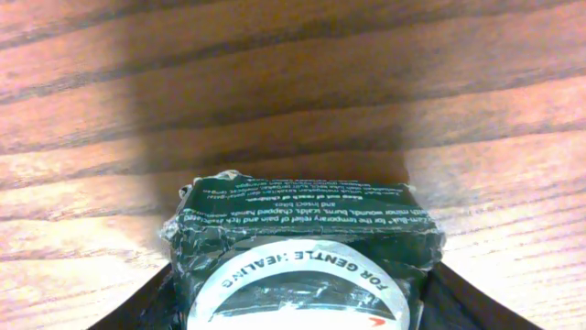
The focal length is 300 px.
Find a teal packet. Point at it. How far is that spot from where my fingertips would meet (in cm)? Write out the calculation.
Where the fingertips would meet: pixel (289, 273), depth: about 9.5 cm
Teal packet: pixel (309, 253), depth: about 6.4 cm
Ahead = object depth - fingertip depth = 6.4 - 9.5 = -3.1 cm
Right of the fingertips: about 0.4 cm
Down from the fingertips: about -1.6 cm
Straight-line distance = sqrt(ahead^2 + right^2 + down^2) = sqrt((-3.1)^2 + 0.4^2 + (-1.6)^2) = 3.5 cm
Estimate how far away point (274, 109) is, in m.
0.081
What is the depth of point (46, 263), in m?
0.100
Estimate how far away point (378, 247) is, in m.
0.065
